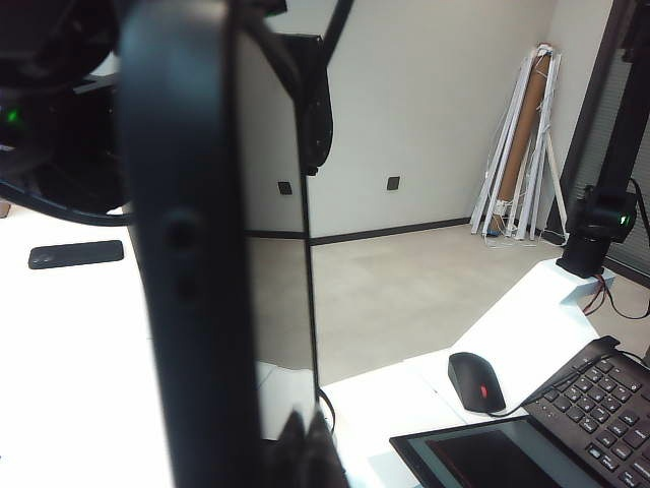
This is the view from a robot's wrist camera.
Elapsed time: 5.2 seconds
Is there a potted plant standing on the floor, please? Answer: No, there is no potted plant on the floor.
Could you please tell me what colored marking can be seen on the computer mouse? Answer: The black mouse has a small red marking on it.
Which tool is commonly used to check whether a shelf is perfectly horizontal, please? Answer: A spirit level
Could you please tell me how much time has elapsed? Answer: 5.2 seconds
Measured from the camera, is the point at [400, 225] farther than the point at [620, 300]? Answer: Yes.
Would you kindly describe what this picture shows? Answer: The picture shows a room with white work surfaces holding a black phone-like device, a mouse, a keyboard and a dark flat screen, with black equipment in the foreground and long poles or tubes leaning in the far corner.
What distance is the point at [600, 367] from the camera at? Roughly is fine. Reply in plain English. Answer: Maybe 2 feet.
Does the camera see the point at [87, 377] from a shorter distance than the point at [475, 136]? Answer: Yes.
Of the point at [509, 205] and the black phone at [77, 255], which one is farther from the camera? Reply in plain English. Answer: The point at [509, 205], by depth.
